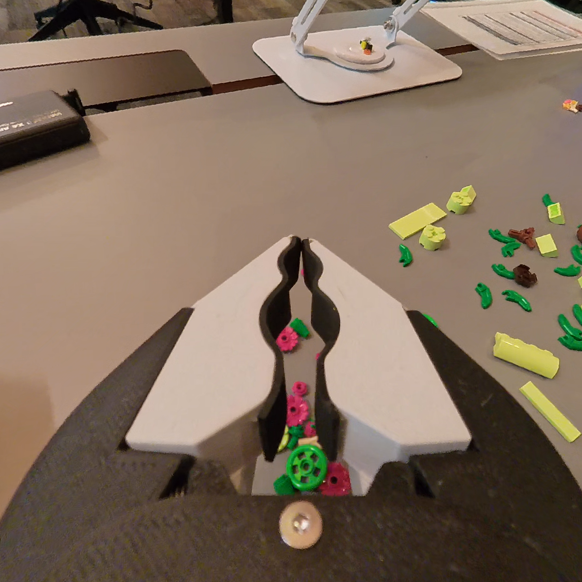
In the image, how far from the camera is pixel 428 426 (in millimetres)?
67

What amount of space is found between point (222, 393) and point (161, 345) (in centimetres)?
2.2

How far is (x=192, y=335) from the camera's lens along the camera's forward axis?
90 millimetres

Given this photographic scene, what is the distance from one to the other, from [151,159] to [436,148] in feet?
0.84

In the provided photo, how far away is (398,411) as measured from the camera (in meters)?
0.07

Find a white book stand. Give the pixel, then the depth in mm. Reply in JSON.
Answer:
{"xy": [356, 67], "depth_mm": 405}

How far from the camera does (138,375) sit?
0.261 ft

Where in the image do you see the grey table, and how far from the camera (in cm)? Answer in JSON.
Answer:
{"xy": [156, 220], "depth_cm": 25.9}

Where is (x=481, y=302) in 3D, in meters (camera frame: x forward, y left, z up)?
(0.227, -0.123, -0.008)

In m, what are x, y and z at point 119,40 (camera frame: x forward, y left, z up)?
(0.430, 0.202, 0.297)

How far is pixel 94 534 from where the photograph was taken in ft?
0.17

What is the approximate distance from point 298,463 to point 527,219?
256 mm

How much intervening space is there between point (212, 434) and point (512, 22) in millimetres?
768

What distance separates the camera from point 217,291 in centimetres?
10.4

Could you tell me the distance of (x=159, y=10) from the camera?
225.6 cm

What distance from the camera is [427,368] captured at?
0.08 meters

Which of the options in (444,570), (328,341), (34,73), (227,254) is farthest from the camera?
(34,73)

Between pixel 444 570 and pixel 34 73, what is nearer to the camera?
pixel 444 570
